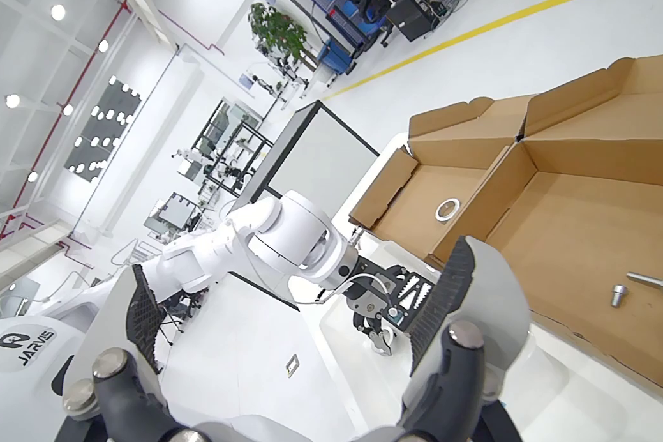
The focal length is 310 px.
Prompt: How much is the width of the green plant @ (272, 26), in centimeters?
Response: 56 centimetres

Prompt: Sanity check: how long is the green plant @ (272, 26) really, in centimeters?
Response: 99 centimetres

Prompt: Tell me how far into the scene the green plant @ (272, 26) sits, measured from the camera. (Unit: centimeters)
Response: 486 centimetres

